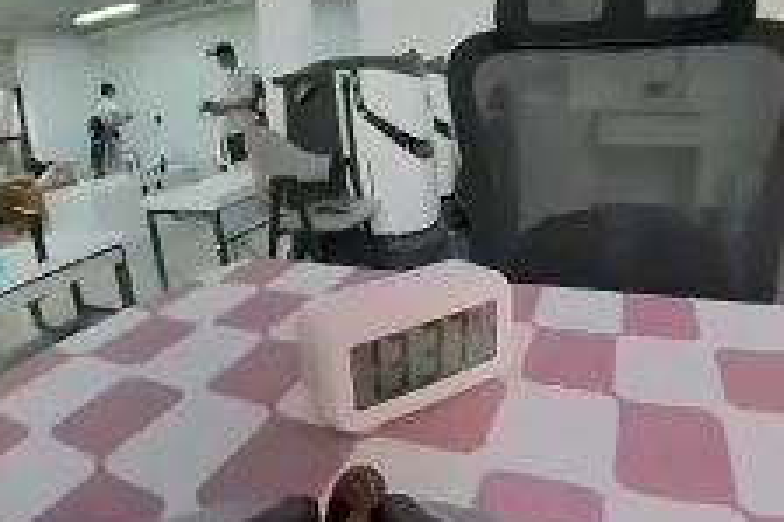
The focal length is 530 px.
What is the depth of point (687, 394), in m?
0.333
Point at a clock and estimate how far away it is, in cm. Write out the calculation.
Pixel: (393, 345)
Endpoints: (302, 381), (509, 296)
Size in the image = √((509 − 302)² + (381 − 296)²) = 224 px
Real size ≈ 14.4 cm
Depth = focal length × real size ÷ size in the image = 530 × 14.4 ÷ 224 = 34.1 cm
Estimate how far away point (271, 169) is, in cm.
229.8
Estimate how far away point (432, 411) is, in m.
0.348
